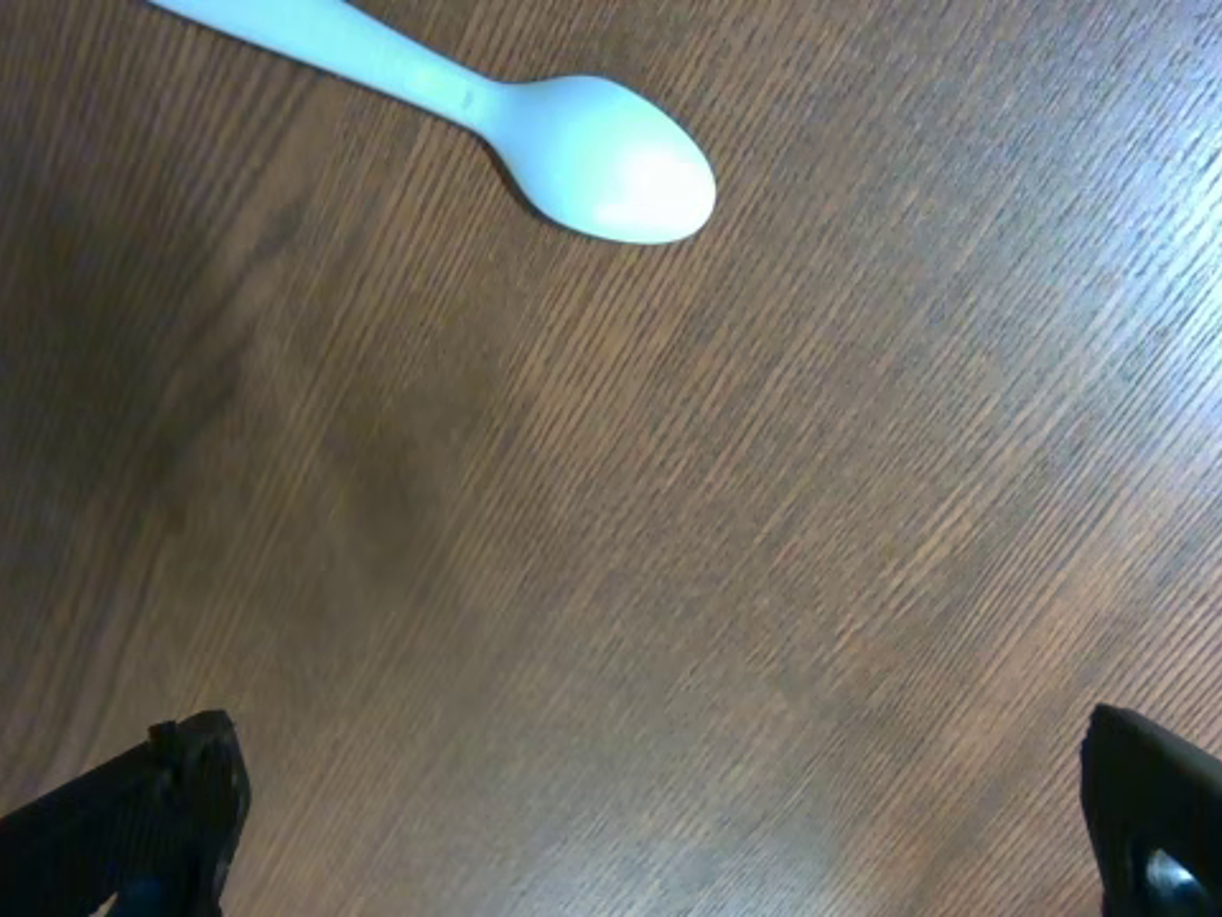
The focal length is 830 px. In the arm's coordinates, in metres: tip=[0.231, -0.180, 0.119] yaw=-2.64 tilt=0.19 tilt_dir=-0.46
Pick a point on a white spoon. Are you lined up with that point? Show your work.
White spoon: at (607, 164)
Spot straight below the gripper: (698, 458)
Error right in the picture ~ -0.022 m
Error up in the picture ~ 0.074 m
Picture right, in the arm's axes = (cos(yaw), sin(yaw)) = (cos(-2.64), sin(-2.64)) = (-0.877, -0.481)
Picture up, in the arm's axes = (-sin(yaw), cos(yaw)) = (0.481, -0.877)
Move = error right * picture right + error up * picture up = -0.022 * (-0.877, -0.481) + 0.074 * (0.481, -0.877) = (0.055, -0.054) m
Target = tip + move = (0.231, -0.180) + (0.055, -0.054) = (0.286, -0.234) m
Distance to move = sqrt(0.055**2 + (-0.054)**2) = 0.077 m
Lined up (within 0.02 m)? 0.077 >= 0.02, so no
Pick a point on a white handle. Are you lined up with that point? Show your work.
White handle: at (426, 85)
Spot straight below the gripper: (698, 458)
Error right in the picture ~ -0.066 m
Error up in the picture ~ 0.092 m
Picture right, in the arm's axes = (cos(yaw), sin(yaw)) = (cos(-2.64), sin(-2.64)) = (-0.877, -0.481)
Picture up, in the arm's axes = (-sin(yaw), cos(yaw)) = (0.481, -0.877)
Move = error right * picture right + error up * picture up = -0.066 * (-0.877, -0.481) + 0.092 * (0.481, -0.877) = (0.102, -0.049) m
Target = tip + move = (0.231, -0.180) + (0.102, -0.049) = (0.333, -0.229) m
Distance to move = sqrt(0.102**2 + (-0.049)**2) = 0.113 m
Lined up (within 0.02 m)? 0.113 >= 0.02, so no
